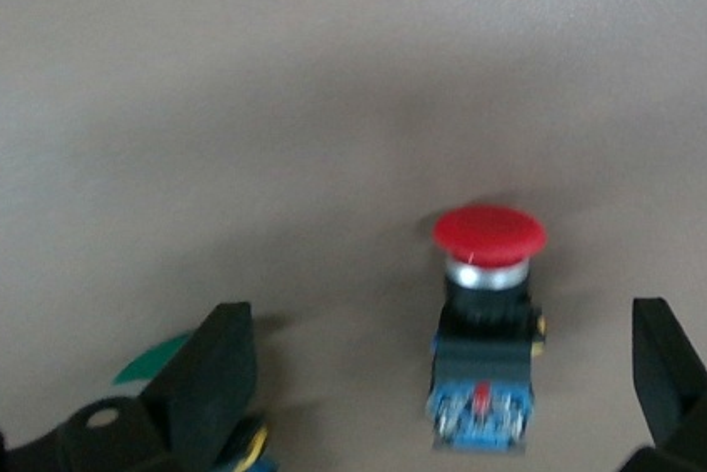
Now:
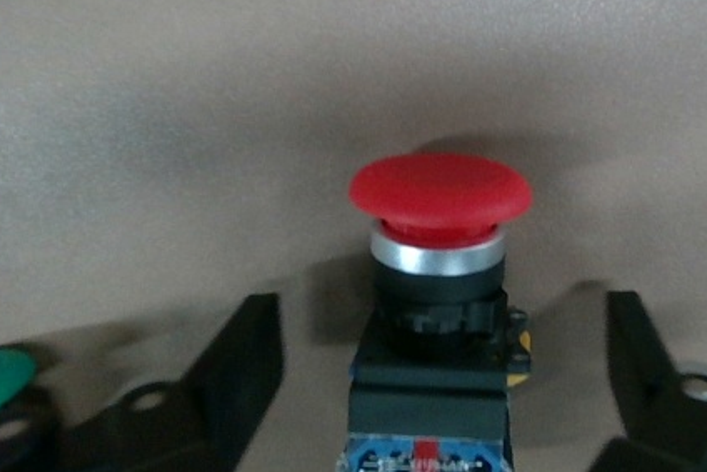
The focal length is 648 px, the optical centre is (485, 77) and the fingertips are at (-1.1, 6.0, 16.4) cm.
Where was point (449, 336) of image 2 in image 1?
[495, 324]
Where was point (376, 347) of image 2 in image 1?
[449, 330]
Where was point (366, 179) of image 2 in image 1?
[440, 226]
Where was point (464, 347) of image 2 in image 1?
[504, 329]
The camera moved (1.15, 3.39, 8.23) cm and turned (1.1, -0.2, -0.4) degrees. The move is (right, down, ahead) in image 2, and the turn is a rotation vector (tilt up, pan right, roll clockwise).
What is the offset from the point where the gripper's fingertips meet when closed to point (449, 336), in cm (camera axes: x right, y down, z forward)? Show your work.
Same point in image 1: (495, 324)
Lens distortion: small
Without the rotation = (495, 324) rotated by (-1.1, 0.2, 0.4) degrees = (496, 338)
Shift in x = 496 − 449 = 47 px
Pixels from centre = 496 − 485 = 11 px
Depth = (focal length × move right − pixels from centre × move ahead) ÷ shift = (648 × 1.15 − 11 × 8.23) ÷ 47 = (745.2 − 90.53) ÷ 47 = 654.67 ÷ 47 = 13.9 cm
Right of the camera = (x − centre x) × depth ÷ focal length = (449 − 485) × 13.9 ÷ 648 = -0.8 cm
Down from the camera = (y − centre y) × depth ÷ focal length = (336 − 77) × 13.9 ÷ 648 = 5.6 cm
Offset = (right, down, depth) − fingertips = (-0.8, 5.6, 13.9) − (-1.1, 6.0, 16.4) = (0.3, -0.4, -2.5) cm
Between the fingers? yes
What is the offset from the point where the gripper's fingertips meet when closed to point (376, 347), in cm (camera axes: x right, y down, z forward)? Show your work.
Same point in image 1: (449, 330)
Lens distortion: small
Without the rotation = (449, 330) rotated by (-1.1, 0.2, 0.4) degrees = (449, 344)
Shift in x = 449 − 376 = 73 px
Pixels from centre = 449 − 485 = -36 px
Depth = (focal length × move right − pixels from centre × move ahead) ÷ shift = (648 × 1.15 − (-36) × 8.23) ÷ 73 = (745.2 − (-296.28)) ÷ 73 = 1041.48 ÷ 73 = 14.3 cm
Right of the camera = (x − centre x) × depth ÷ focal length = (376 − 485) × 14.3 ÷ 648 = -2.4 cm
Down from the camera = (y − centre y) × depth ÷ focal length = (347 − 77) × 14.3 ÷ 648 = 6.0 cm
Offset = (right, down, depth) − fingertips = (-2.4, 6.0, 14.3) − (-1.1, 6.0, 16.4) = (-1.3, 0.0, -2.1) cm
Between the fingers? yes
